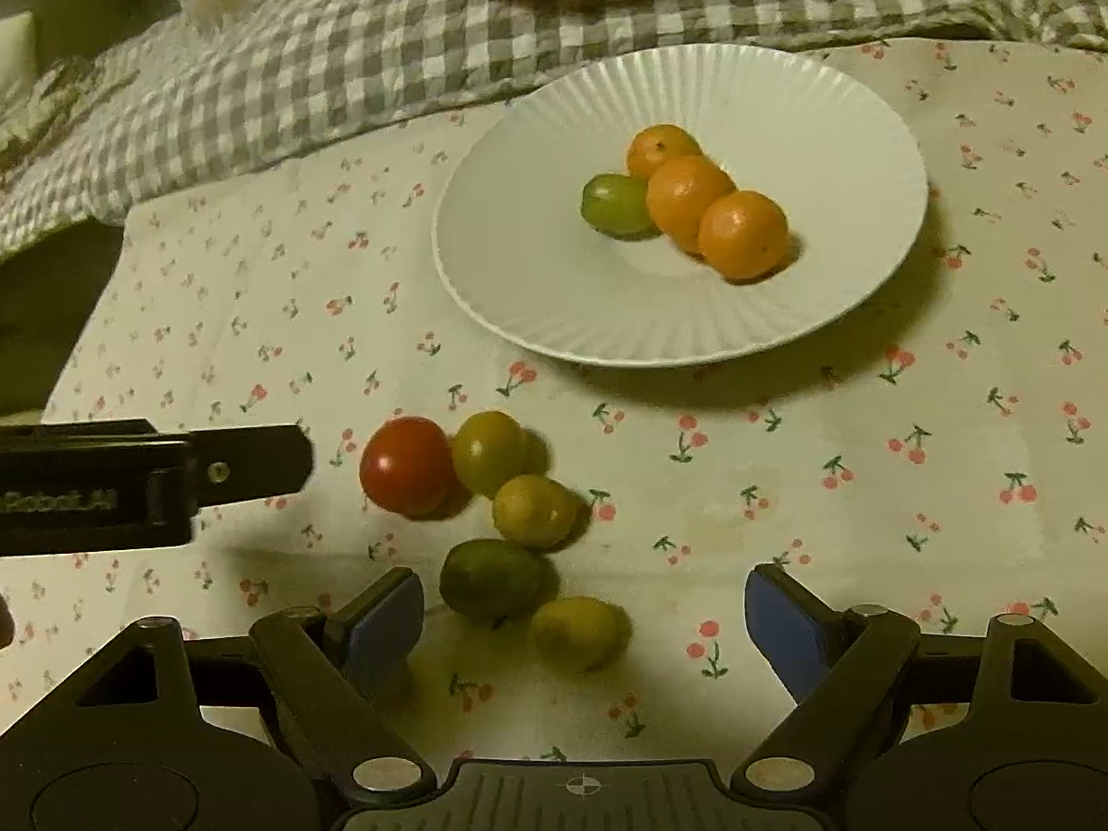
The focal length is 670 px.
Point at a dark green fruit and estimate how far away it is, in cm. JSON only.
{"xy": [493, 581], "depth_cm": 21.6}
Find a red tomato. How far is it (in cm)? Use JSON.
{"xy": [408, 467], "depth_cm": 23.9}
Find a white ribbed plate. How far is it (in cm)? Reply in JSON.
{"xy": [855, 139], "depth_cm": 26.4}
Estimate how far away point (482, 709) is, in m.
0.211
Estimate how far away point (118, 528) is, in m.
0.109
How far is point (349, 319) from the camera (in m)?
0.328
